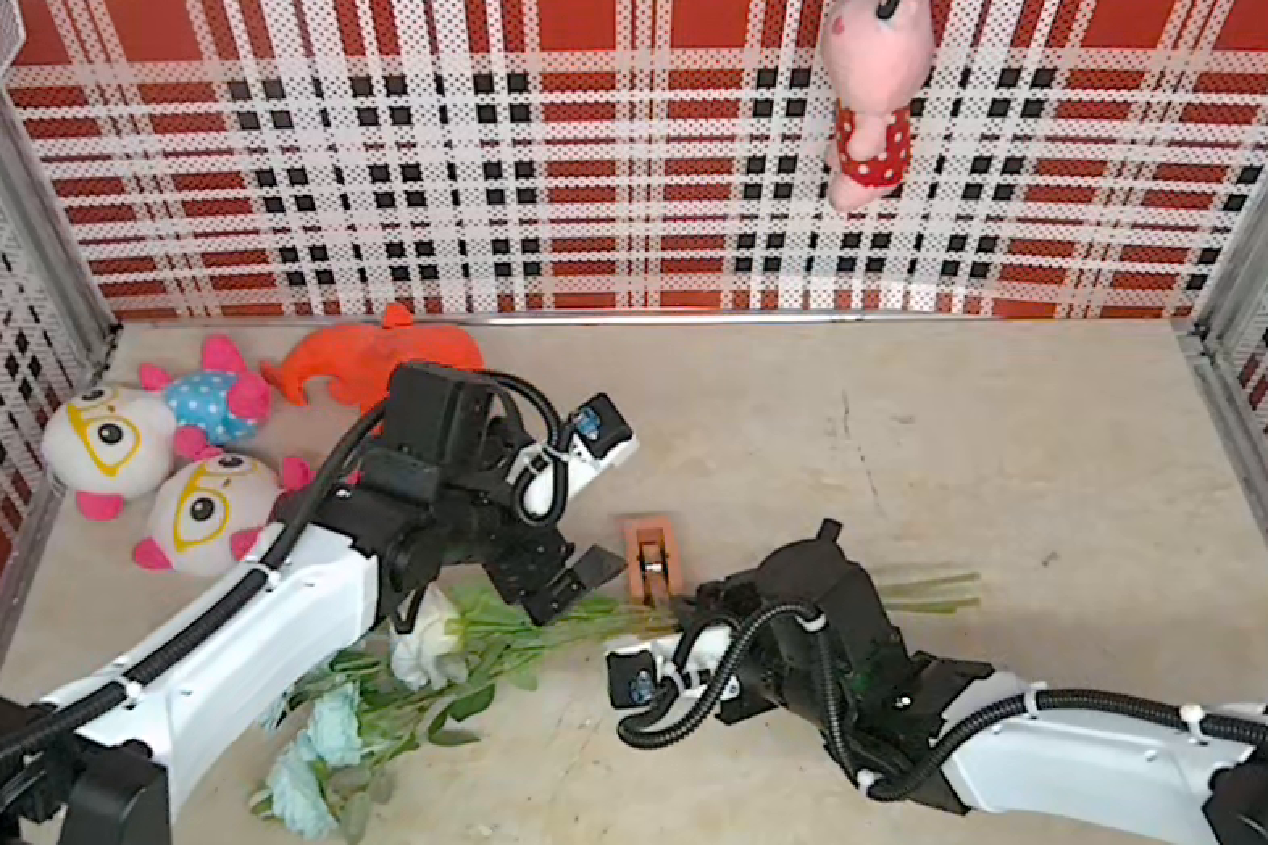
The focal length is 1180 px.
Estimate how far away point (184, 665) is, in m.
0.515
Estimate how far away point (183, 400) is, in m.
1.096
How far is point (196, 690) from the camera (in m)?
0.507
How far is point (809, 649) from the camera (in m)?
0.698
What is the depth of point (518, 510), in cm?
77.7
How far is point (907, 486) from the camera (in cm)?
110.6
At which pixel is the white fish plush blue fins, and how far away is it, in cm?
(105, 444), 104.6 cm
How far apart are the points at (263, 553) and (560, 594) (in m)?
0.247
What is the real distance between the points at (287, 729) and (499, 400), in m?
0.316
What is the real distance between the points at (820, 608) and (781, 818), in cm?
30.3
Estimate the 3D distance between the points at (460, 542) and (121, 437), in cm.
47.0
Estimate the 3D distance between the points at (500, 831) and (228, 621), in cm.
42.5
